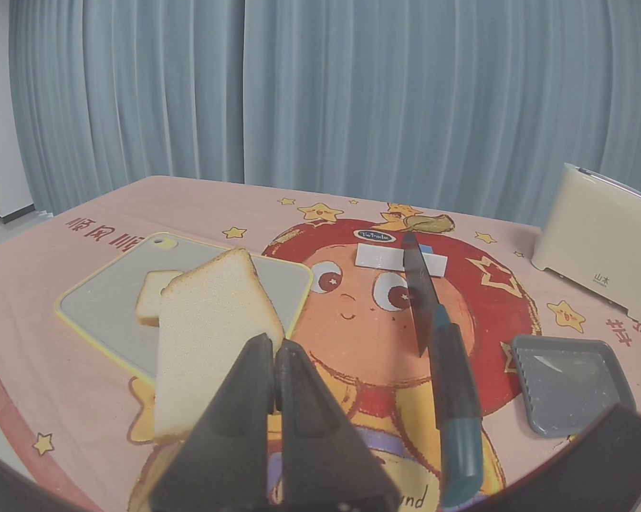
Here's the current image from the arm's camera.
closest between the bread slice near (214, 324) and the surface at (226, 64): bread slice near (214, 324)
the surface at (168, 121) depth (millimeters): 978
far object the surface at (475, 288) vs the surface at (136, 50): surface at (136, 50)
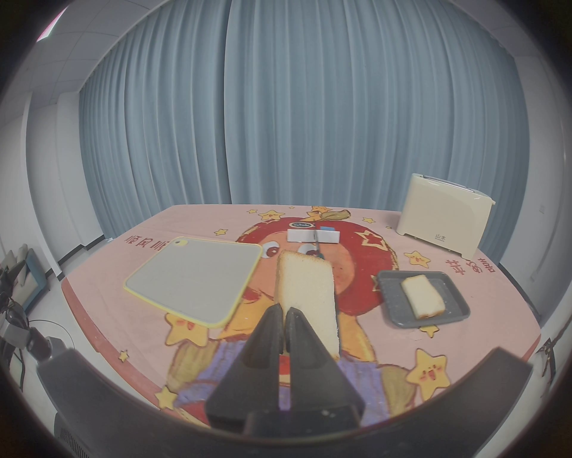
closest between the surface at (282, 303) and the surface at (358, 277): surface at (282, 303)
the surface at (364, 333) depth (millimeters): 156
far object the surface at (245, 222) vs the surface at (317, 114): surface at (317, 114)
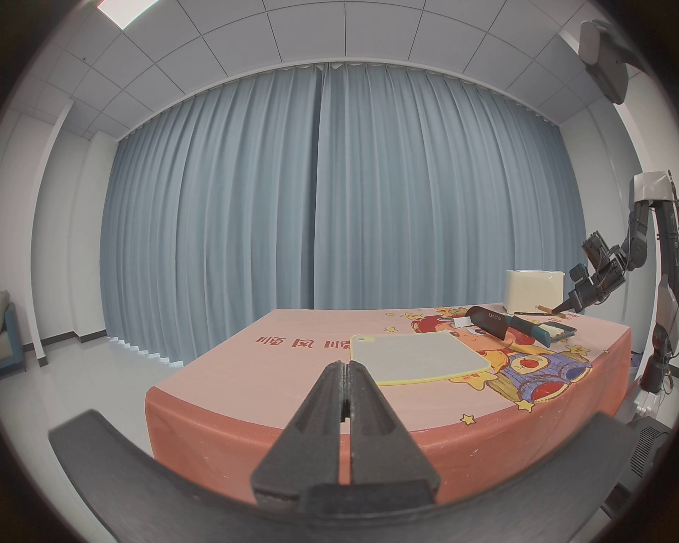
closest between the counter near (283, 381) and the surface at (472, 311): counter near (283, 381)
the surface at (323, 112) depth (millimeters): 1159
far object the surface at (190, 386) vs the surface at (255, 331): surface at (255, 331)
